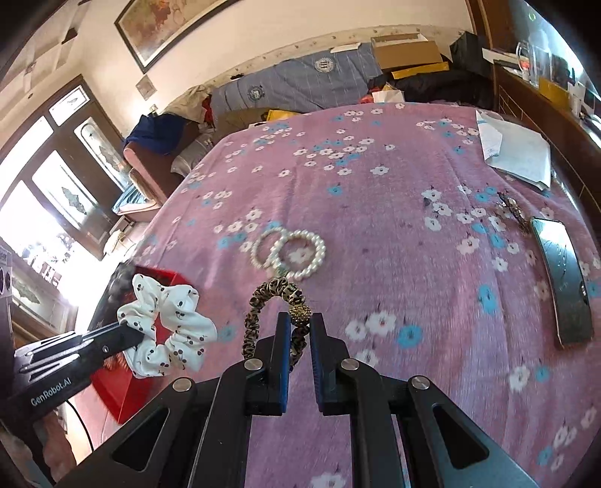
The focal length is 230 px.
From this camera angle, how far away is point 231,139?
0.625m

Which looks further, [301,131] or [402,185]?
[301,131]

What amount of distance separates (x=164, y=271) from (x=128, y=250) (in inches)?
103.43

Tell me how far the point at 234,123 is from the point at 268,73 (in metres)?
0.480

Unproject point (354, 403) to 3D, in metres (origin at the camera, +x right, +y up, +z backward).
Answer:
(0.018, -0.045, -0.061)

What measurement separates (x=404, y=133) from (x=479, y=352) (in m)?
0.383

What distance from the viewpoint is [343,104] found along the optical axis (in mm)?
1207

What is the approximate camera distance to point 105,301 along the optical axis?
32.5cm

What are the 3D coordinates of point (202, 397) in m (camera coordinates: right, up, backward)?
(-0.032, -0.046, -0.063)

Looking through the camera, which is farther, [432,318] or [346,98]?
[346,98]

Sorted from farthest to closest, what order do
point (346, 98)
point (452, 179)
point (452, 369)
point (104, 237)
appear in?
point (104, 237)
point (346, 98)
point (452, 179)
point (452, 369)

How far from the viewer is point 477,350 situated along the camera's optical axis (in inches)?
5.60

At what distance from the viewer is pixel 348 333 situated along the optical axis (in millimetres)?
199

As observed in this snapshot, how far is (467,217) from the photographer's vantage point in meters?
0.215

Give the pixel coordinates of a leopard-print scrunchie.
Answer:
(263, 304)

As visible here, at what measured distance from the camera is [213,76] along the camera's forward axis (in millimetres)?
1565

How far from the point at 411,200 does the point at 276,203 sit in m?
0.197

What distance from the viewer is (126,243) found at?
2.156 metres
